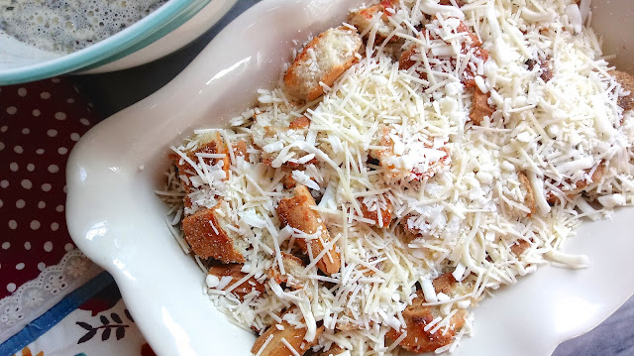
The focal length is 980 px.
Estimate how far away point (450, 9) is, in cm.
49.4
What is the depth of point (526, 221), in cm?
50.5
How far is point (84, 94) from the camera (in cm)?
57.1
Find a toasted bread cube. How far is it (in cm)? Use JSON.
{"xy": [309, 225], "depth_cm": 47.6}
